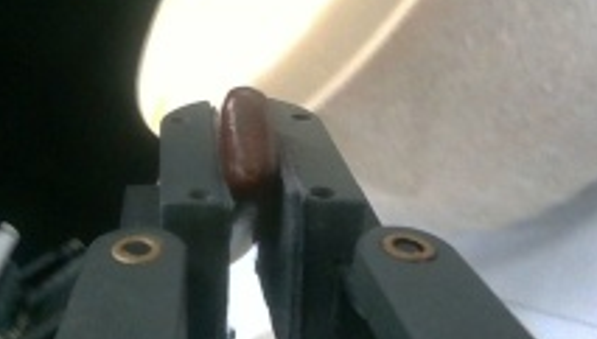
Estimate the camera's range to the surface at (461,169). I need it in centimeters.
around 22.0 cm

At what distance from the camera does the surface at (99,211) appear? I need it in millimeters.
around 1249 mm

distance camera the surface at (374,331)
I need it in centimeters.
around 7.0 cm

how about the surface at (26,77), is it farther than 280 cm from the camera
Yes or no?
no

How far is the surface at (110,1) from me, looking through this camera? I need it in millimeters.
around 1237 mm

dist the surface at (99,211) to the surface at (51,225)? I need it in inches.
around 4.1 in

